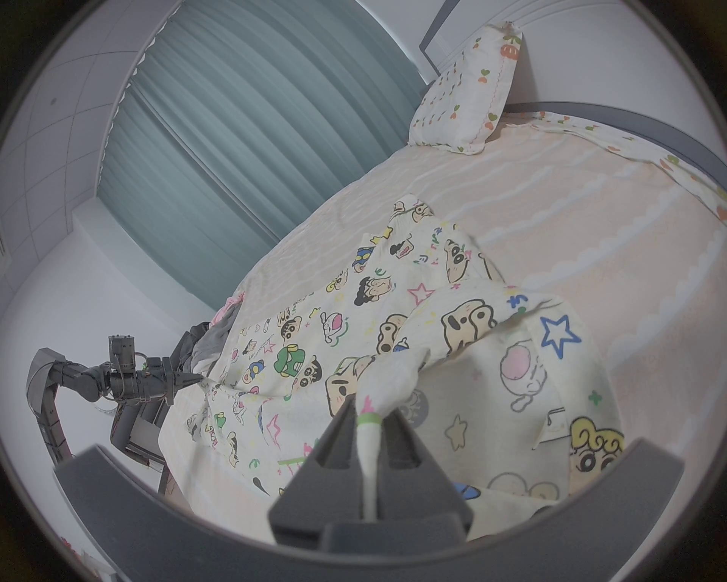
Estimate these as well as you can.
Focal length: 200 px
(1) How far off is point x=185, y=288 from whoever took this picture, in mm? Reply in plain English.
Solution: The distance from the camera to point x=185, y=288 is 2018 mm.
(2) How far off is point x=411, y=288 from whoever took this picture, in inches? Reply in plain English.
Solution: Along the camera's viewing axis, point x=411, y=288 is 7.7 in out.
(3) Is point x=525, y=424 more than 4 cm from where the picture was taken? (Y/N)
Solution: Y
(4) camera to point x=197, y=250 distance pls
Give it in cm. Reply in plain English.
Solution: The z-distance from the camera to point x=197, y=250 is 169.4 cm.
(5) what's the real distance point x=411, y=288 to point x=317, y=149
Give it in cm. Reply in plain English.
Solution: As the crow flies, point x=411, y=288 to point x=317, y=149 is 149.8 cm.
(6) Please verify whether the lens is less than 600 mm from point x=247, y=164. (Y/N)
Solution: N
